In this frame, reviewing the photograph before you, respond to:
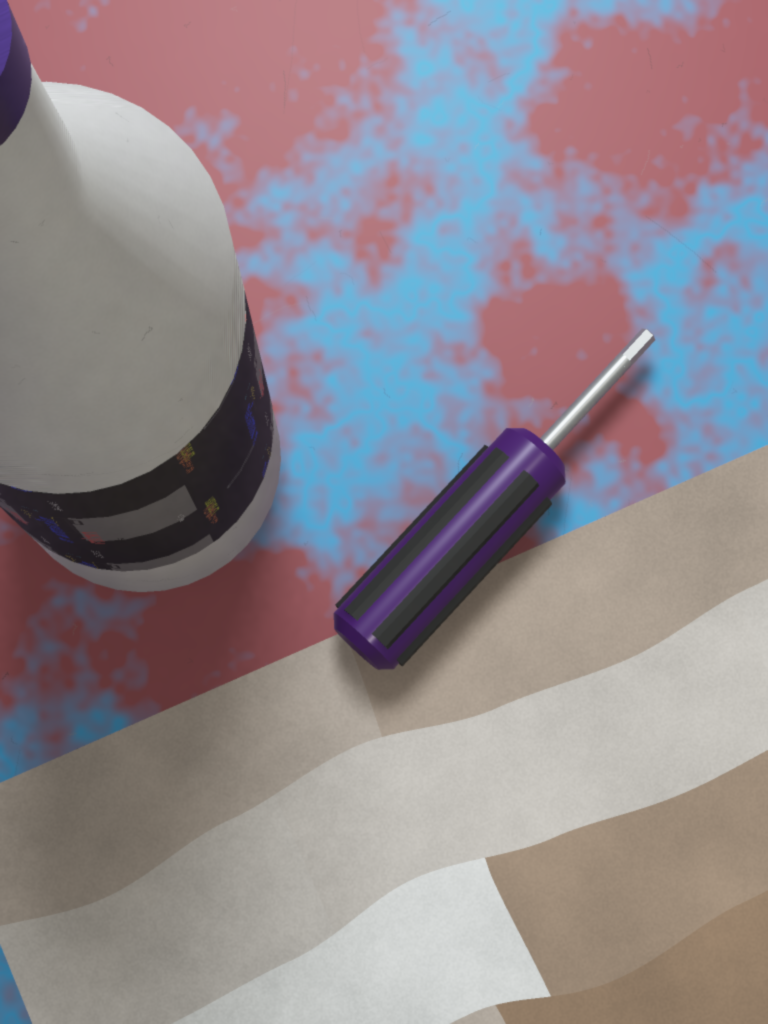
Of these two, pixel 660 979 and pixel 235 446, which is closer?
pixel 235 446

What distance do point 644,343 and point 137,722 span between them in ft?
0.571

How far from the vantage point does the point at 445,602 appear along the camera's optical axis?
1.870 ft

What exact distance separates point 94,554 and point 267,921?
0.118 m

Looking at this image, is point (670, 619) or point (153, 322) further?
point (670, 619)

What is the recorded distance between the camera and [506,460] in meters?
0.572

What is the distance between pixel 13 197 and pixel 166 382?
7.5cm

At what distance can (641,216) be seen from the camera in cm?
60.7

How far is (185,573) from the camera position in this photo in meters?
0.571

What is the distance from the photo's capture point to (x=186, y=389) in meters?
0.408

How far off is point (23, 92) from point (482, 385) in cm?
30.0

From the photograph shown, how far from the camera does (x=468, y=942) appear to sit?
57.2cm

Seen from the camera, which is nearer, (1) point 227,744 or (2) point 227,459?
(2) point 227,459

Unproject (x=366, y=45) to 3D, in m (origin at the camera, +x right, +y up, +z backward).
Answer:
(-0.005, 0.135, -0.617)

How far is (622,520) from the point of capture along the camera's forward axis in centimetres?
59.2

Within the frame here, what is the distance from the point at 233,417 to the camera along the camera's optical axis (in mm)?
467

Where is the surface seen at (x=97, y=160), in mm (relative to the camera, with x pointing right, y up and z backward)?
(-50, 61, -369)

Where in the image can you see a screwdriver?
[464, 532]
